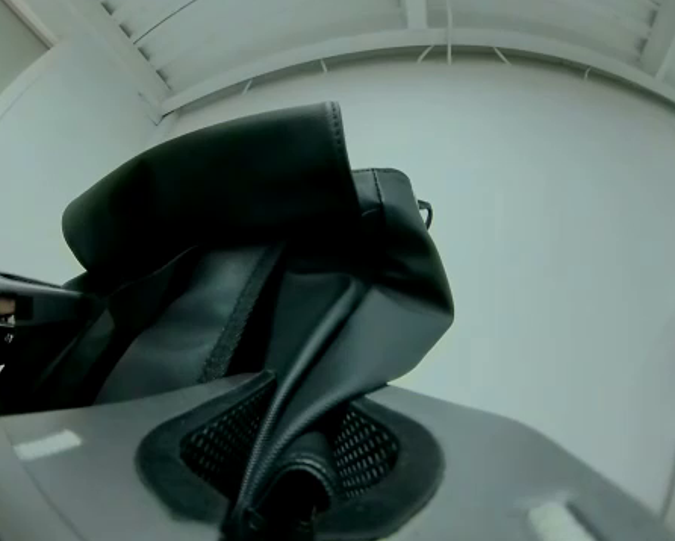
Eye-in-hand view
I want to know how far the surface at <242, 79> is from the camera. Around 44.3in.
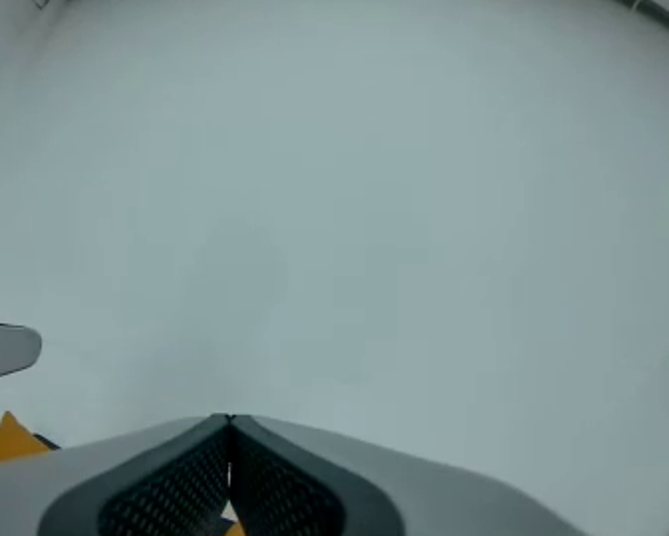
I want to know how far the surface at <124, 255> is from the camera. Around 25.1in.
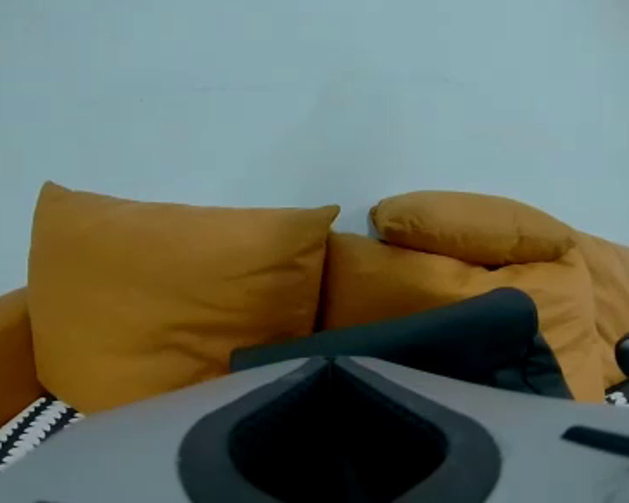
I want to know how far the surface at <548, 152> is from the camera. Around 19.9in.
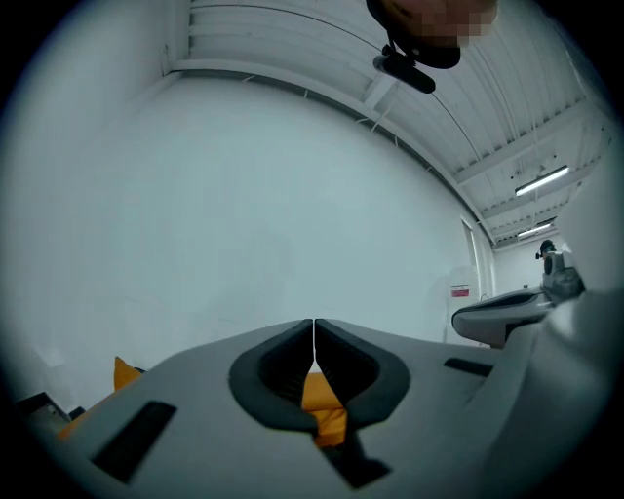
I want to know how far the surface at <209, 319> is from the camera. Around 17.6in.
